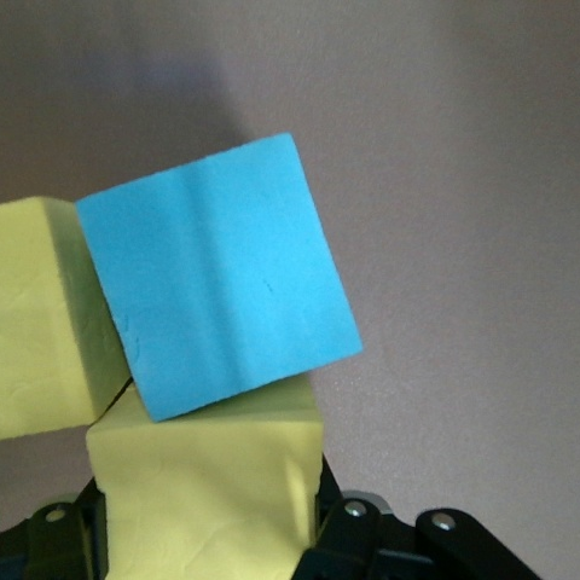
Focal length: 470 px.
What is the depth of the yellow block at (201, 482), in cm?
12.4
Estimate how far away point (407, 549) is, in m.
0.105
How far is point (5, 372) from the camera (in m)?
0.123
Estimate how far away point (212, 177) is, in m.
0.121
